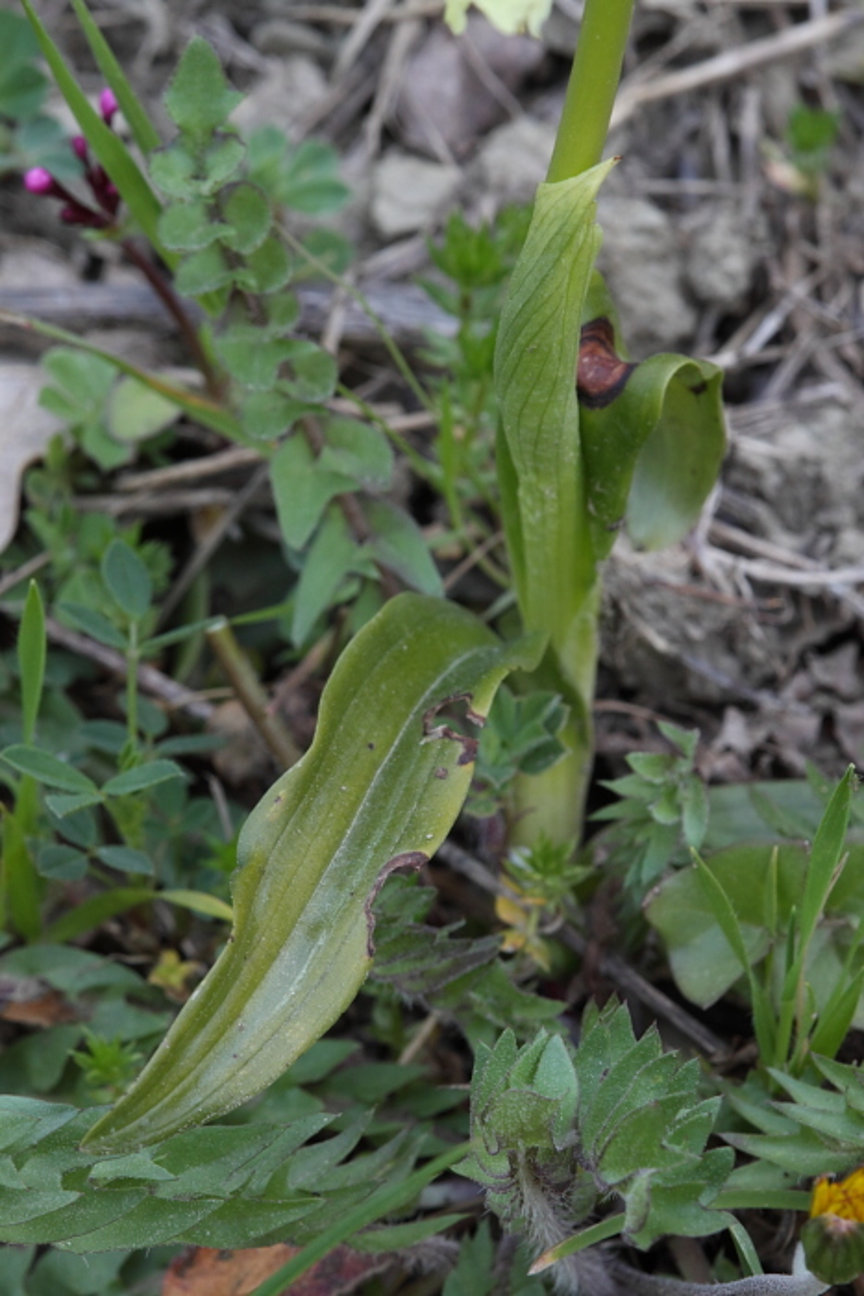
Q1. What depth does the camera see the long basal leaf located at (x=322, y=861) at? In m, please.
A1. around 0.225 m

